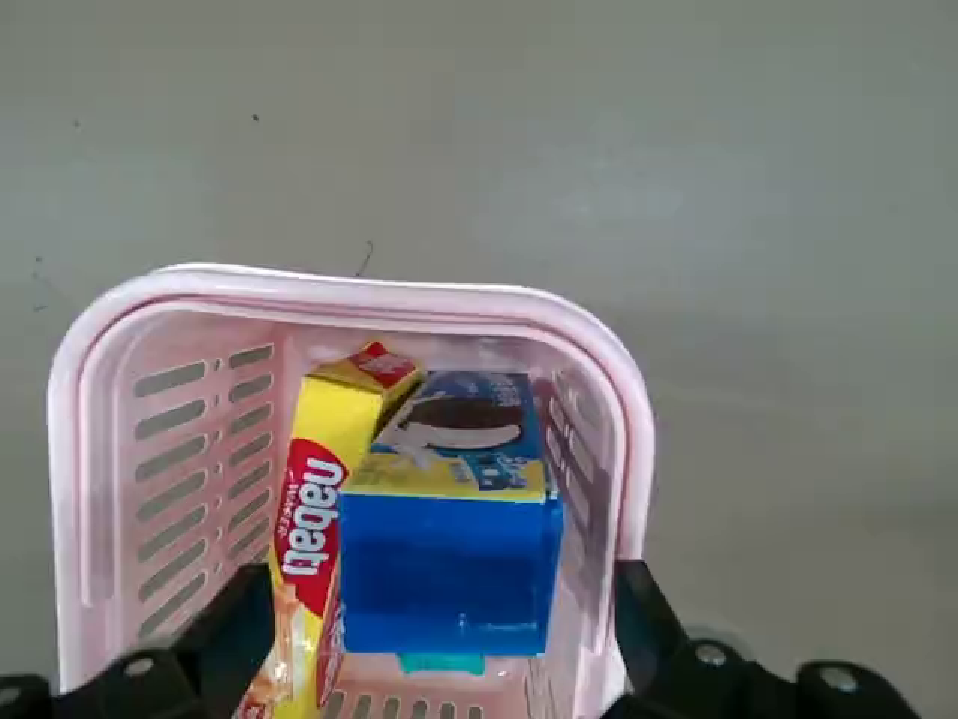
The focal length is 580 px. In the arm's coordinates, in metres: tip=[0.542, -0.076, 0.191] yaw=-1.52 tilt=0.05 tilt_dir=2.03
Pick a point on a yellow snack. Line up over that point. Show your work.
Yellow snack: pixel (348, 396)
Spot straight below the gripper: (452, 547)
Error right in the picture ≈ -0.054 m
Error up in the picture ≈ 0.028 m
Picture right, in the arm's axes = (cos(yaw), sin(yaw)) = (cos(-1.52), sin(-1.52)) = (0.051, -0.999)
Picture up, in the arm's axes = (-sin(yaw), cos(yaw)) = (0.999, 0.051)
Move = error right × picture right + error up × picture up = -0.054 × (0.051, -0.999) + 0.028 × (0.999, 0.051) = (0.025, 0.055) m
Goal = tip + move = (0.542, -0.076) + (0.025, 0.055) = (0.567, -0.021) m
Distance to move = √(0.025² + 0.055²) = 0.060 m
Lined up before the move (within 0.02 m)? 0.060 ≥ 0.02, so no
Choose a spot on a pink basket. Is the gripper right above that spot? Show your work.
Pink basket: pixel (174, 378)
Spot straight below the gripper: (452, 547)
Error right in the picture ≈ -0.120 m
Error up in the picture ≈ 0.039 m
Picture right, in the arm's axes = (cos(yaw), sin(yaw)) = (cos(-1.52), sin(-1.52)) = (0.051, -0.999)
Picture up, in the arm's axes = (-sin(yaw), cos(yaw)) = (0.999, 0.051)
Move = error right × picture right + error up × picture up = -0.120 × (0.051, -0.999) + 0.039 × (0.999, 0.051) = (0.033, 0.122) m
Goal = tip + move = (0.542, -0.076) + (0.033, 0.122) = (0.575, 0.046) m
Distance to move = √(0.033² + 0.122²) = 0.126 m
Lined up (within 0.02 m)? 0.126 ≥ 0.02, so no
